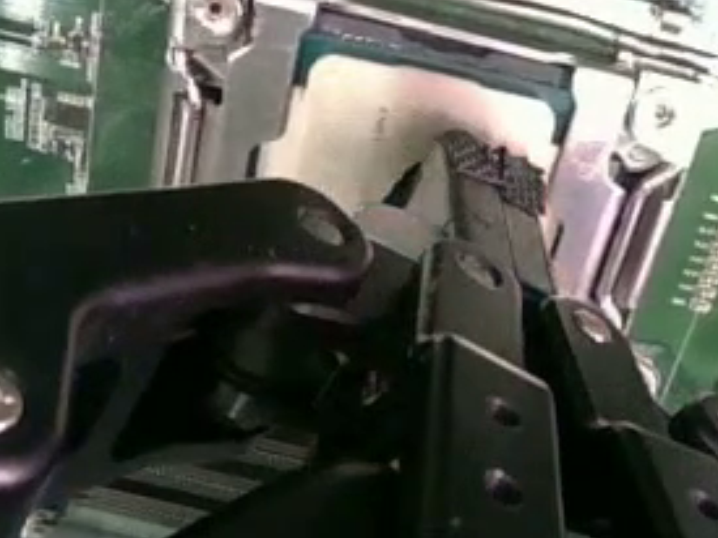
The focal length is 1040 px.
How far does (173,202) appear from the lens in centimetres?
10.2

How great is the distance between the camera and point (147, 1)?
0.16 meters

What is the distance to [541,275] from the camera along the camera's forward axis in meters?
0.14

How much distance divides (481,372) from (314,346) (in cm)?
1.9

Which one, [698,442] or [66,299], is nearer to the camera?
[66,299]

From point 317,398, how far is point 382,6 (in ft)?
0.23

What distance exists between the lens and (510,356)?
10.7cm

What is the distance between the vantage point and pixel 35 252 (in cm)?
8.6

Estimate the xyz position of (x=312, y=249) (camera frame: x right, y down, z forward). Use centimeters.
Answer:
(-0.5, -0.2, 10.7)

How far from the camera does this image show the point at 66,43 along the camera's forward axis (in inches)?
6.62

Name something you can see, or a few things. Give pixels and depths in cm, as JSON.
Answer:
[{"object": "cover", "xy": [233, 61], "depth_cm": 15.9}, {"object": "cpu", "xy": [364, 121], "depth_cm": 16.1}]

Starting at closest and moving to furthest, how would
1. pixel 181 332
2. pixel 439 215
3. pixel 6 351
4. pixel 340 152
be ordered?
1. pixel 6 351
2. pixel 181 332
3. pixel 439 215
4. pixel 340 152

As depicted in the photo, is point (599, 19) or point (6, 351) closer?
point (6, 351)

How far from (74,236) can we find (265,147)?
0.253ft

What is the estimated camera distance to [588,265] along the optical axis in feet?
0.55

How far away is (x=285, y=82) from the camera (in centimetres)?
16.0

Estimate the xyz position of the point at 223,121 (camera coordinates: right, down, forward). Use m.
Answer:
(-0.021, -0.023, 0.164)

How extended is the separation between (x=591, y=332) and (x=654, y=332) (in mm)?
59
